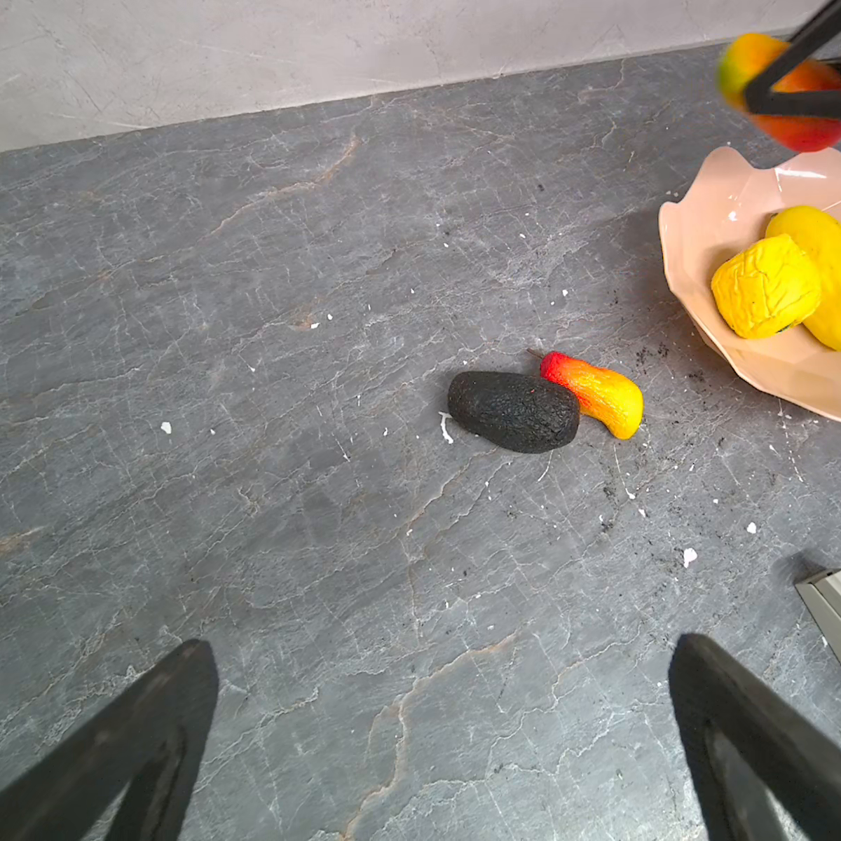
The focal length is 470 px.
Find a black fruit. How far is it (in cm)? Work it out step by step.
Pixel: (518, 410)
Endpoints: (448, 401), (578, 422)
Size in the image = sqrt((578 - 448)**2 + (422 - 401)**2) = 132 px
Real size ~ 9.1 cm
Depth = focal length * real size / size in the image = 470 * 9.1 / 132 = 32.4 cm
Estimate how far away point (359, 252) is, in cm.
42.7
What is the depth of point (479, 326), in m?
0.394
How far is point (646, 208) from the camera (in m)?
0.463
